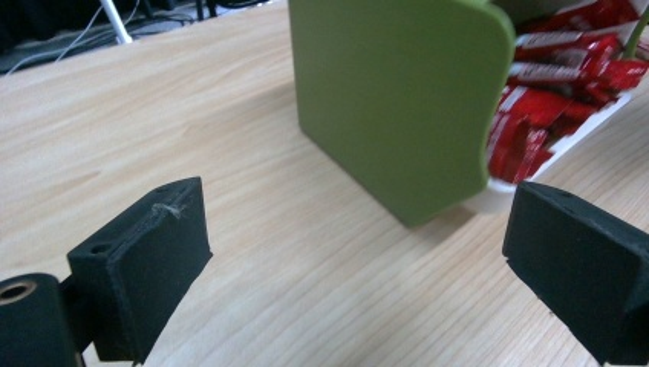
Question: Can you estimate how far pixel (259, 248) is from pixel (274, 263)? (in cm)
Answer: 1.4 cm.

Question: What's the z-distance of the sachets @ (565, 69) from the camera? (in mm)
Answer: 161 mm.

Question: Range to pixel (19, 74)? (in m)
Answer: 0.325 m.

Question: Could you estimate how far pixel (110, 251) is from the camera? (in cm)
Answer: 6.1 cm.

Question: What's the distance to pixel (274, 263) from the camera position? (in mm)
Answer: 188 mm.

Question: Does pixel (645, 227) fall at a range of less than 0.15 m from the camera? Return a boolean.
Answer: False

